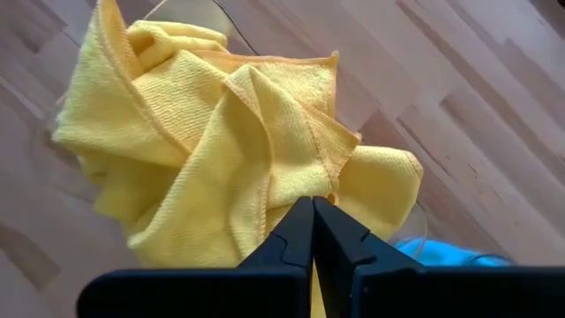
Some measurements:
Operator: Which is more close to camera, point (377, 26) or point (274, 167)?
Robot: I'd say point (274, 167).
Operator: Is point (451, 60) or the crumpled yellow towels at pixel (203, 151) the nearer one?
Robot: It looks like the crumpled yellow towels at pixel (203, 151) is nearer.
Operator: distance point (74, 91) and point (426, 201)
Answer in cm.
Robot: It's about 33.1 cm.
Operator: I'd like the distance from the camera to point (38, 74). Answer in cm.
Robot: Close to 28.7 cm.
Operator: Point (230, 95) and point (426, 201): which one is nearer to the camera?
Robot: Should be point (230, 95).
